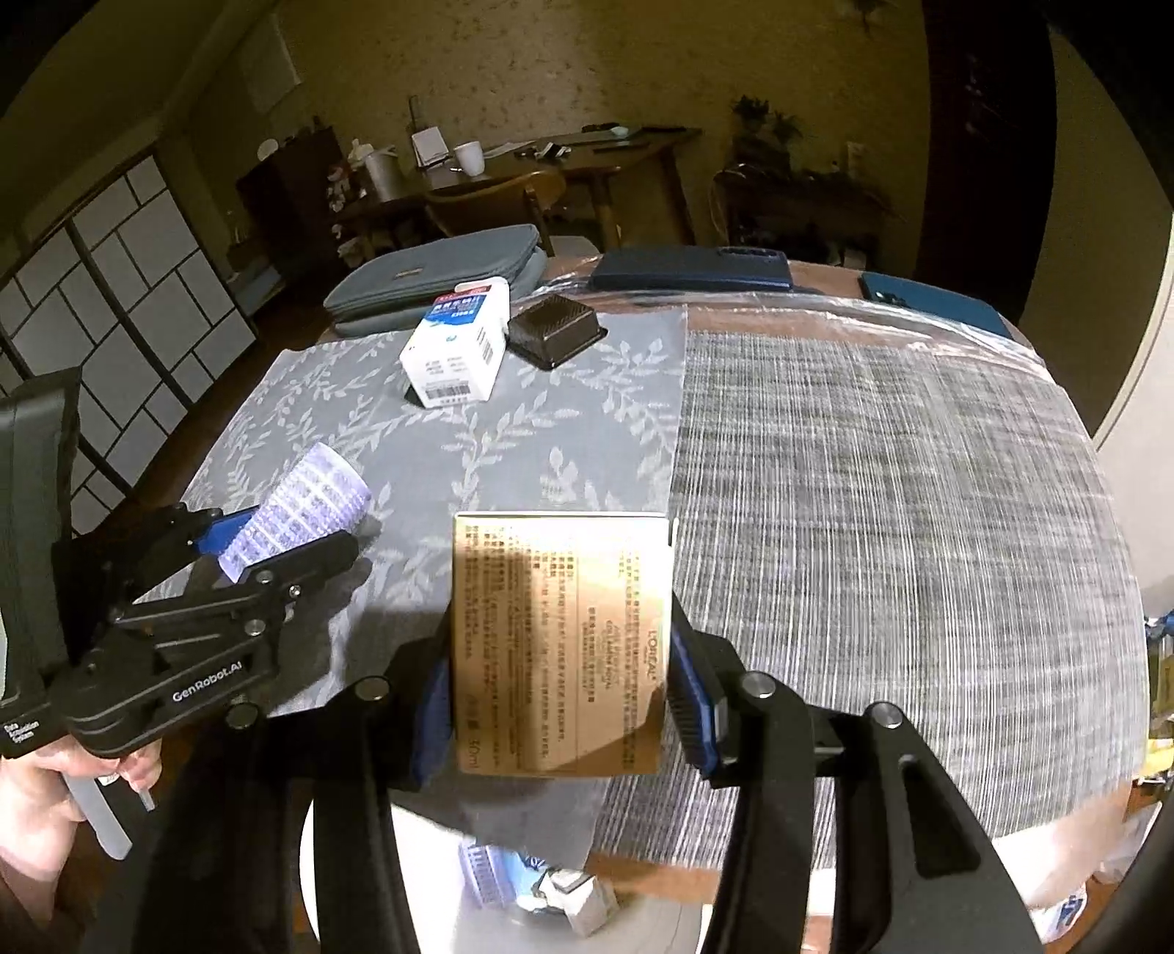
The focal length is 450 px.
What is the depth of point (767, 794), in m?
0.049
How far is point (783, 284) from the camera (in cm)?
27.2
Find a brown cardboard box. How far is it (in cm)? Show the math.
Position in the image: (560, 601)
Opposite edges: (453, 644), (668, 644)
Span in pixels = 668 - 453 = 215 px
True span ≈ 4.4 cm
Distance = focal length * true span / span in pixels = 450 * 4.4 / 215 = 9.2 cm
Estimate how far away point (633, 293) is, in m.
0.314
